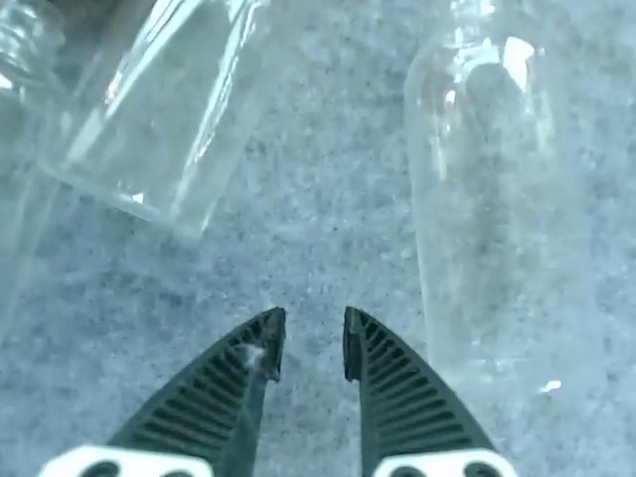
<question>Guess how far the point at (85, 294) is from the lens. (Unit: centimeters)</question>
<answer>Around 12.9 centimeters</answer>
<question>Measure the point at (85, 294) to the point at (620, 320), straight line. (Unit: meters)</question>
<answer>Around 0.162 meters</answer>
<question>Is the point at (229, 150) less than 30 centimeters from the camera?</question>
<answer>Yes</answer>
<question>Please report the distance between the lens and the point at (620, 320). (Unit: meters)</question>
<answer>Around 0.141 meters</answer>
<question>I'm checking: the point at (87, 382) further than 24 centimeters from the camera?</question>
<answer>No</answer>
